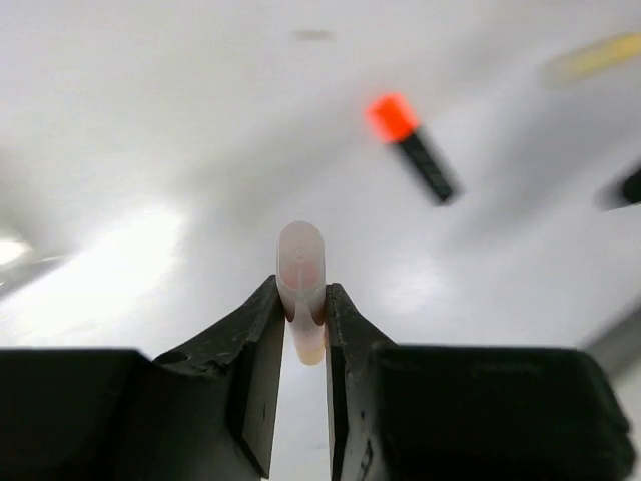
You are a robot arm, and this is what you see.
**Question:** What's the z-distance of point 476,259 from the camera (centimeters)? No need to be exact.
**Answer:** about 36 centimeters

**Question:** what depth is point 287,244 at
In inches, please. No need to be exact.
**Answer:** about 5 inches

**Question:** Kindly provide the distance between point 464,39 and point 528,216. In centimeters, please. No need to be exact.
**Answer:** about 17 centimeters

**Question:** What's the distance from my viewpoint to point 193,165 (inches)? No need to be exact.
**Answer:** about 11 inches

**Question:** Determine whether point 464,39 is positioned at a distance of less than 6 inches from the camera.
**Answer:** no

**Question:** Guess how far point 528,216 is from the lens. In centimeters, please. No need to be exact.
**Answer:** about 37 centimeters

